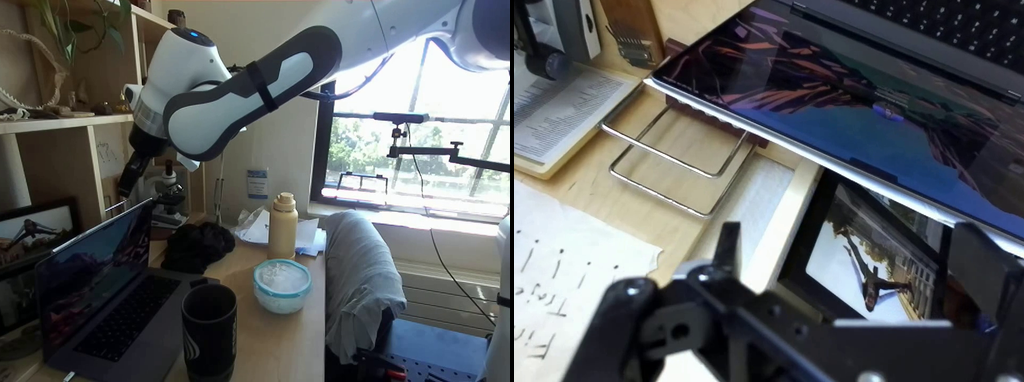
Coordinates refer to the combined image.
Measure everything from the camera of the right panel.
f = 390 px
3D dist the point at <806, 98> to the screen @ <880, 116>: 67 mm.
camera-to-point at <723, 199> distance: 549 mm.
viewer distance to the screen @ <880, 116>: 333 mm.
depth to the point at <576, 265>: 461 mm.
